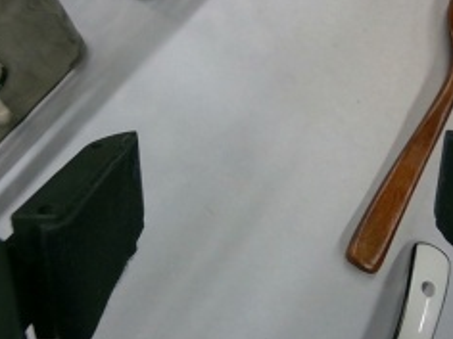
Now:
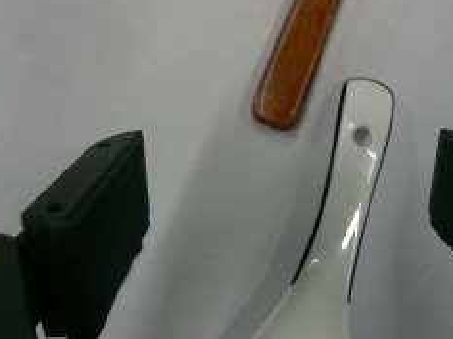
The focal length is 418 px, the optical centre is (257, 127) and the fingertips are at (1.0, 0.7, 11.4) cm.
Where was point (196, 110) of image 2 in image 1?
[303, 244]
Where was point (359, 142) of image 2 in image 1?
[425, 292]
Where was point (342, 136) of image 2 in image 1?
[413, 285]
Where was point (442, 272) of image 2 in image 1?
out of view
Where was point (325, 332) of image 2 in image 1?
out of view
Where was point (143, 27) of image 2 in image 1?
[273, 175]
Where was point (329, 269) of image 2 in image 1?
out of view
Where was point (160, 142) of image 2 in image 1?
[271, 264]
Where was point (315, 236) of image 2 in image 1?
out of view
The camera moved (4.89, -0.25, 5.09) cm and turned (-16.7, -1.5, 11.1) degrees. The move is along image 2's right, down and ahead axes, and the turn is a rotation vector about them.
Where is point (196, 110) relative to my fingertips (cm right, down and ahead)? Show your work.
In image 1: (303, 244)
Lens distortion: small
Corrected for the turn = (303, 244) rotated by (16.7, 1.5, -11.1) degrees = (322, 109)
Shift in x = 322 - 196 = 126 px
Pixels from centre = 322 - 257 = 65 px
Depth = (focal length × move right - pixels from centre × move ahead) / shift = (418 × 4.89 - 65 × 5.09) / 126 = (2044.02 - 330.85) / 126 = 1713.17 / 126 = 13.6 cm
Right of the camera = (x - centre x) × depth / focal length = (196 - 257) × 13.6 / 418 = -2.0 cm
Down from the camera = (y - centre y) × depth / focal length = (110 - 127) × 13.6 / 418 = -0.6 cm
Offset = (right, down, depth) - fingertips = (-2.0, -0.6, 13.6) - (1.0, 0.7, 11.4) = (-3.0, -1.3, 2.2) cm
Would the fingertips close on that exact spot? no
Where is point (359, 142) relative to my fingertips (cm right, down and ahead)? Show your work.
In image 1: (425, 292)
Lens distortion: small
Corrected for the turn = (425, 292) rotated by (16.7, 1.5, -11.1) degrees = (444, 130)
Shift in x = 444 - 359 = 85 px
Pixels from centre = 444 - 257 = 187 px
Depth = (focal length × move right - pixels from centre × move ahead) / shift = (418 × 4.89 - 187 × 5.09) / 85 = (2044.02 - 951.83) / 85 = 1092.19 / 85 = 12.8 cm
Right of the camera = (x - centre x) × depth / focal length = (359 - 257) × 12.8 / 418 = 3.1 cm
Down from the camera = (y - centre y) × depth / focal length = (142 - 127) × 12.8 / 418 = 0.5 cm
Offset = (right, down, depth) - fingertips = (3.1, 0.5, 12.8) - (1.0, 0.7, 11.4) = (2.1, -0.2, 1.4) cm
Would the fingertips close on that exact spot? maybe
